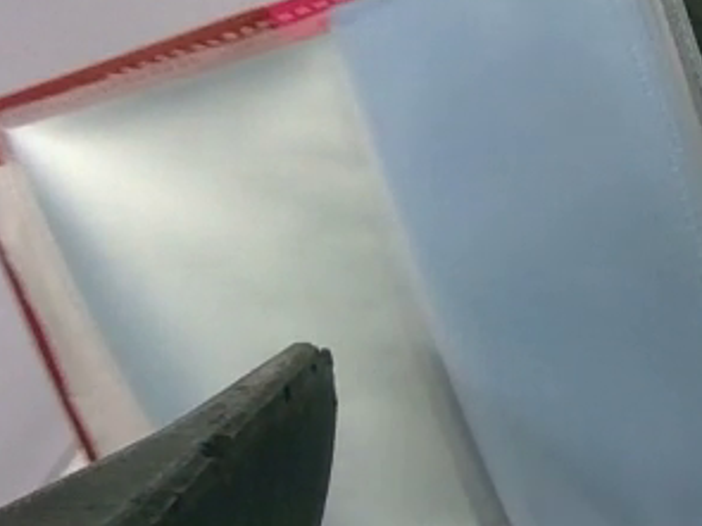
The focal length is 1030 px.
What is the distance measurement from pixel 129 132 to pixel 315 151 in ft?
0.088

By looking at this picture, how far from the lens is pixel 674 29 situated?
0.449 feet

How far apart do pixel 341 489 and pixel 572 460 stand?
35mm

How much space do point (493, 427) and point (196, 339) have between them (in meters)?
0.046

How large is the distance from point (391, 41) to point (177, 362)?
0.187 ft

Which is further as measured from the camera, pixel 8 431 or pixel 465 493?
pixel 8 431

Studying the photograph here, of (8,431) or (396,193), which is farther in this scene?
(8,431)

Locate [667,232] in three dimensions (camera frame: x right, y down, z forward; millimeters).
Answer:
(44, -4, 140)

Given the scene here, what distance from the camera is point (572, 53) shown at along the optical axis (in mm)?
142

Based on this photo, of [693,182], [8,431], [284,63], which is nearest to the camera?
[693,182]

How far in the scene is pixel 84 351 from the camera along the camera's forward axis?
16.2 centimetres

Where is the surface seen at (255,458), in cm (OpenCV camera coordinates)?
(-0.9, 2.1, 11.6)

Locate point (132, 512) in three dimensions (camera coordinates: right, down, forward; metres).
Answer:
(-0.018, 0.021, 0.093)

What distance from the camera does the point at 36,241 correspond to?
16.3cm

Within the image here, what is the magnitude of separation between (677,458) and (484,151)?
54mm

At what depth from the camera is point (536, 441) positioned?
6.19 inches

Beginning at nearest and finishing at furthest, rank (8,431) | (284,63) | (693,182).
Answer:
(693,182)
(284,63)
(8,431)

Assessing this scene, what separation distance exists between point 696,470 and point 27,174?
0.107 metres

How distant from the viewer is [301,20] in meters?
0.162

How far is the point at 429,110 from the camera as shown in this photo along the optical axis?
0.152 metres

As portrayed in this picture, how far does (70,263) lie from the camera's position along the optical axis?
6.37 inches

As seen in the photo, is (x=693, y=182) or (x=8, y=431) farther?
(x=8, y=431)

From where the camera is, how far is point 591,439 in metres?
0.153
